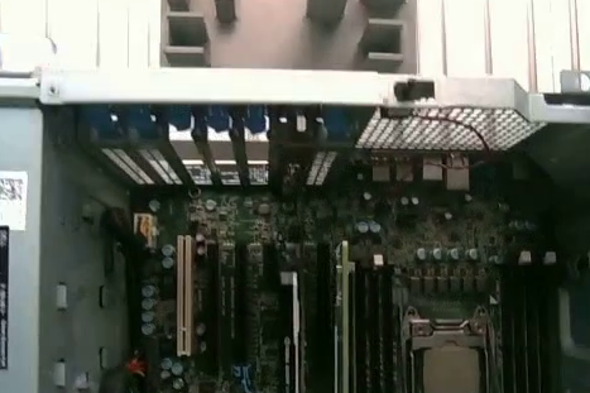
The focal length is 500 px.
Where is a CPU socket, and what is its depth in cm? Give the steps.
Pixel: (447, 356)
Edges: (403, 374), (489, 373)
Apparent span = √((489 - 403)² + (374 - 373)²) = 86 px
True span ≈ 6.6 cm
Distance from the camera = focal length × true span / apparent span = 500 × 6.6 / 86 = 38.4 cm
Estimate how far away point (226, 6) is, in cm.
38.5
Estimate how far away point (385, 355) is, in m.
0.379
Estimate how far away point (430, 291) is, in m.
0.381
